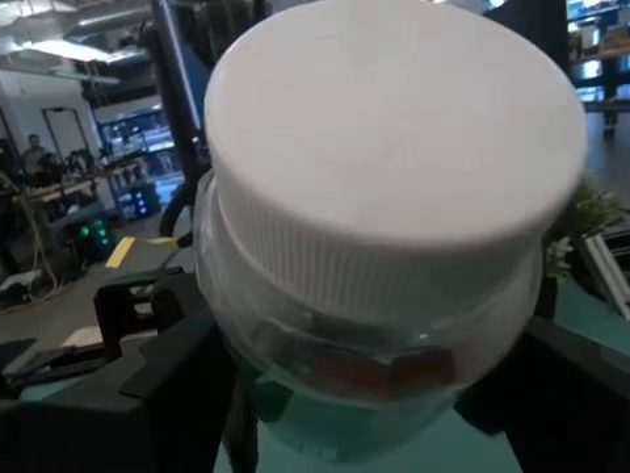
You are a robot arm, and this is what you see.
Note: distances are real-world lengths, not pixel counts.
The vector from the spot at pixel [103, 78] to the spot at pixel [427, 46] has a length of 518.6 cm.
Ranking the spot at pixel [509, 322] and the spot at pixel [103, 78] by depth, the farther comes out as the spot at pixel [103, 78].
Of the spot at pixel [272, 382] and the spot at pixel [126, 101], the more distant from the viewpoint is the spot at pixel [126, 101].
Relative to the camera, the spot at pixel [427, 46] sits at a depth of 6.2 cm.
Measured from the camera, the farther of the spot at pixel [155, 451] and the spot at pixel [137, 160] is the spot at pixel [137, 160].
